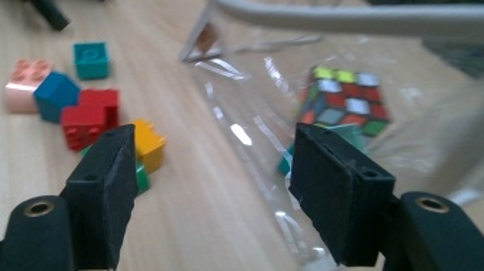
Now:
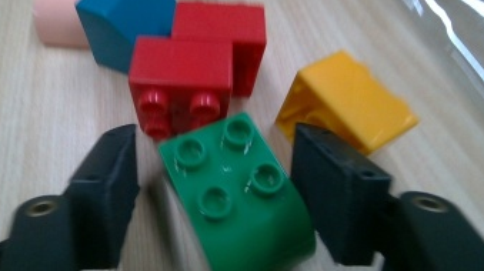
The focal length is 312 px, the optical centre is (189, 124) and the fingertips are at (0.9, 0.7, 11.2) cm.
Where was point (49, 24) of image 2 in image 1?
[14, 102]
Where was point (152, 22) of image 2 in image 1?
[69, 99]
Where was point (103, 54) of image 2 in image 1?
[47, 115]
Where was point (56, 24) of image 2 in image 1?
[19, 102]
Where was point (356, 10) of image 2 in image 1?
[173, 85]
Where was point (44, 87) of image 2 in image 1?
[14, 133]
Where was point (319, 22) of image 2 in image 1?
[154, 92]
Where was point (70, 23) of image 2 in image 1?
[26, 101]
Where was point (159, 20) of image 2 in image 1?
[72, 99]
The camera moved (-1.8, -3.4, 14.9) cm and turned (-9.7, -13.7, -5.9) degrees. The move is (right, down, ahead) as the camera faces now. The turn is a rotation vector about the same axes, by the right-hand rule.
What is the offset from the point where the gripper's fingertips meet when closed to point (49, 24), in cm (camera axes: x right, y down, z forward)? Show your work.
Same point in image 1: (14, 102)
Lens distortion: small
Without the rotation = (14, 102) rotated by (9.7, 13.7, 5.9) degrees = (104, 39)
Parallax in x = 104 − 49 = 55 px
Pixels from centre = 104 − 189 = -85 px
Depth = (focal length × move right − pixels from centre × move ahead) / parallax = (312 × (-1.8) − (-85) × 14.9) / 55 = (-561.6 − (-1266.5)) / 55 = 704.9 / 55 = 12.8 cm
Right of the camera = (x − centre x) × depth / focal length = (49 − 189) × 12.8 / 312 = -5.7 cm
Down from the camera = (y − centre y) × depth / focal length = (24 − 124) × 12.8 / 312 = -4.1 cm
From the fingertips = (right, down, depth) − fingertips = (-5.7, -4.1, 12.8) − (0.9, 0.7, 11.2) = (-6.6, -4.8, 1.6) cm
Is that point where the fingertips would close? no
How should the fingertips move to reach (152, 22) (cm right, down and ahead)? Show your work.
Same point in image 1: (69, 99)
Lens distortion: small
Without the rotation = (69, 99) rotated by (9.7, 13.7, 5.9) degrees = (152, 39)
Parallax in y = 39 − 22 = 17 px
Pixels from centre = 39 − 124 = -85 px
Depth = (focal length × move down − pixels from centre × move ahead) / parallax = (312 × (-3.4) − (-85) × 14.9) / 17 = (-1060.8 − (-1266.5)) / 17 = 205.7 / 17 = 12.1 cm
Right of the camera = (x − centre x) × depth / focal length = (152 − 189) × 12.1 / 312 = -1.4 cm
Down from the camera = (y − centre y) × depth / focal length = (22 − 124) × 12.1 / 312 = -4.0 cm
From the fingertips = (right, down, depth) − fingertips = (-1.4, -4.0, 12.1) − (0.9, 0.7, 11.2) = (-2.3, -4.7, 0.9) cm
Is that point where the fingertips would close? no
